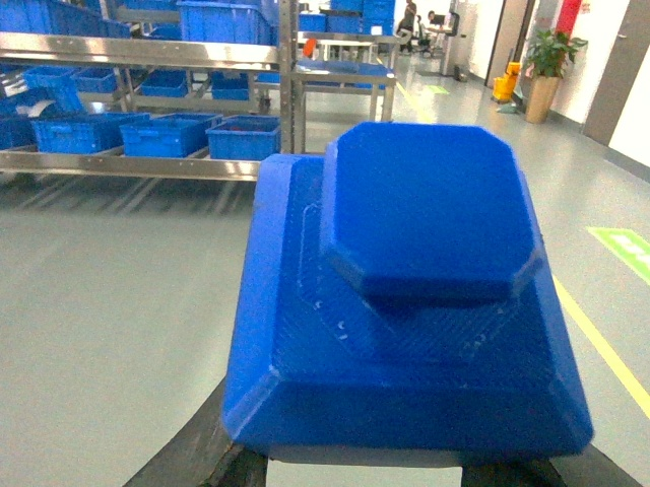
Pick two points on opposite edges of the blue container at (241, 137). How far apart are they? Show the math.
True size ~ 36.0 cm
Edges: (208, 137), (279, 137)
Size in pixels = 279 - 208 = 71 px
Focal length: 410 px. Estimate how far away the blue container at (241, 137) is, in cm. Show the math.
Distance = focal length * true size / size in pixels = 410 * 36.0 / 71 = 207.9 cm
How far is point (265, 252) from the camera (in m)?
0.065
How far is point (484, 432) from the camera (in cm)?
6.2
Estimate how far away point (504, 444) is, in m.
0.062
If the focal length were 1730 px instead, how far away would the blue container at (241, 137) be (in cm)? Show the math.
Distance = focal length * true size / size in pixels = 1730 * 36.0 / 71 = 877.2 cm
